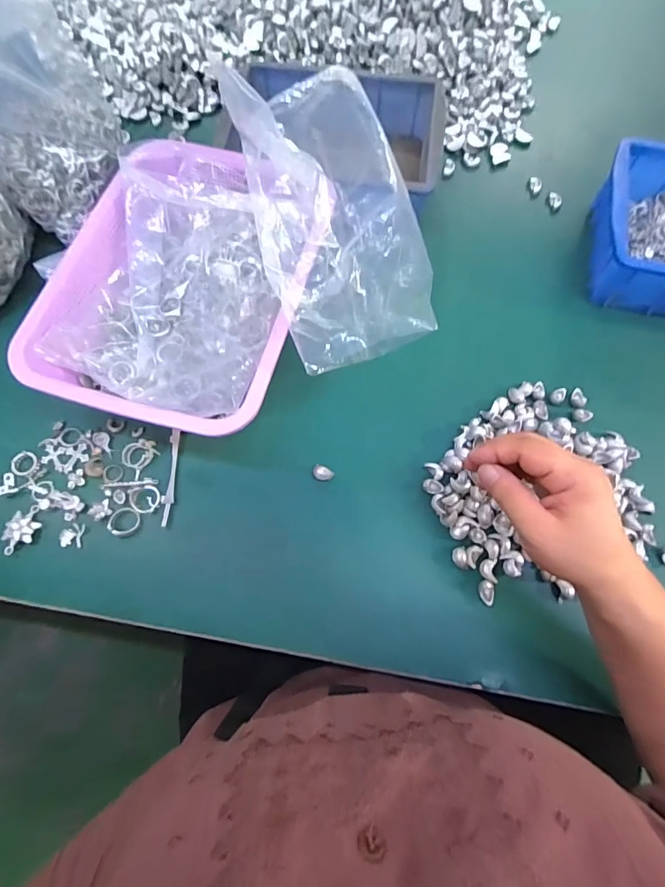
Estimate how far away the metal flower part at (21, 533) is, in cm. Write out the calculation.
Edge pixels: (35, 506), (5, 555)
True size ≈ 5.2 cm
Size in pixels = √((35 − 5)² + (555 − 506)²) = 57 px
Focal length ≈ 420 px
Depth = focal length × true size ÷ size in pixels = 420 × 5.2 ÷ 57 = 38.3 cm
